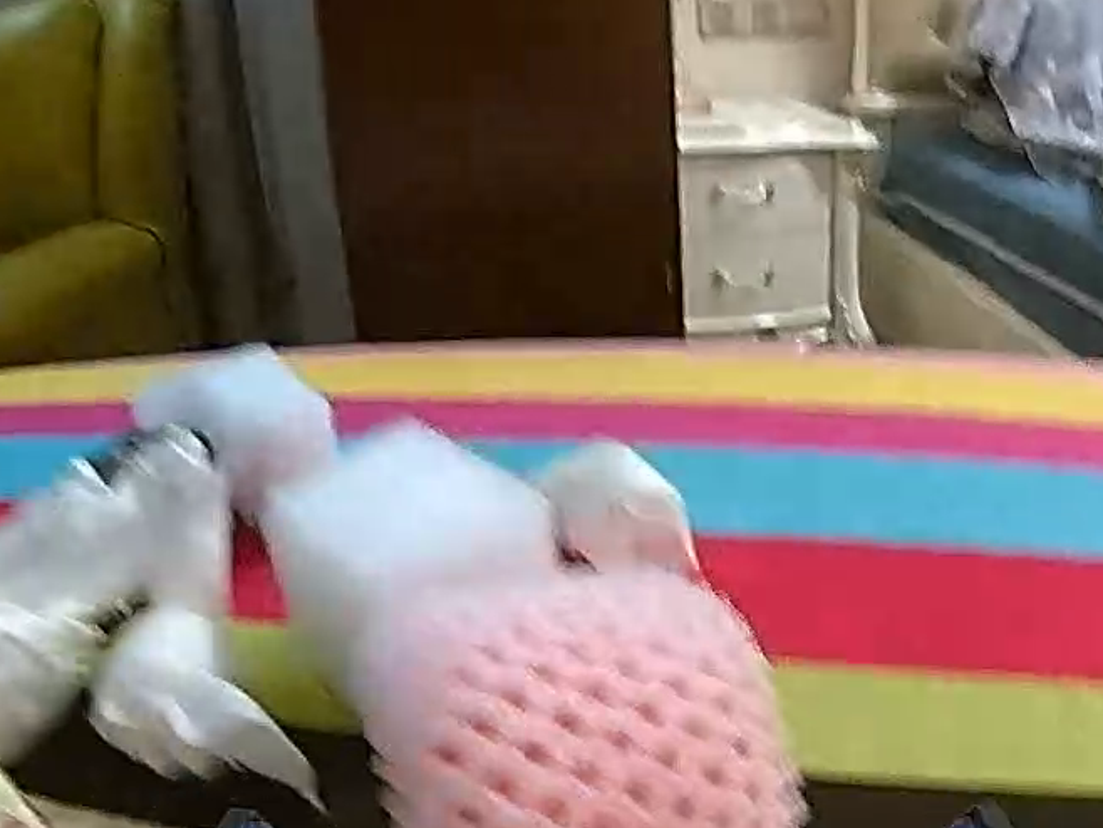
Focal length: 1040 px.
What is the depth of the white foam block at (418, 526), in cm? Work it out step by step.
True size ≈ 6.3 cm
Edges: (288, 610), (506, 471)
Size in the image = √((506 − 288)² + (610 − 471)²) = 259 px
Depth = focal length × true size ÷ size in the image = 1040 × 6.3 ÷ 259 = 25.3 cm
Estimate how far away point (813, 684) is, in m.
0.27
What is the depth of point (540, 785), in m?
0.16
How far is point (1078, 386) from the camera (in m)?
0.42
